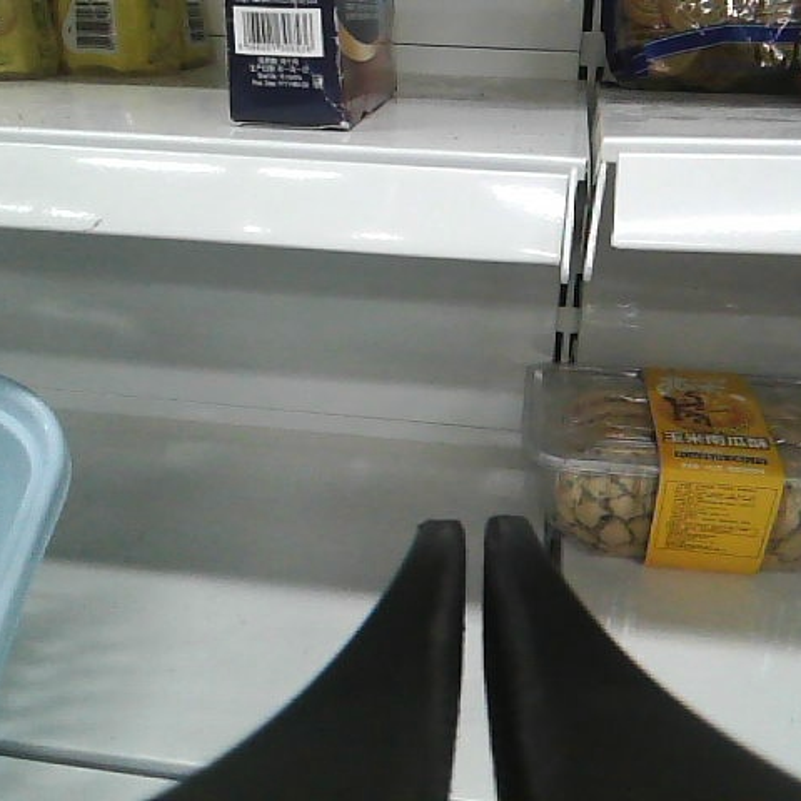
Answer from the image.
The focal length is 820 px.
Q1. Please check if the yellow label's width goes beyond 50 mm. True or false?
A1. true

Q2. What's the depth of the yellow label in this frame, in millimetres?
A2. 496 mm

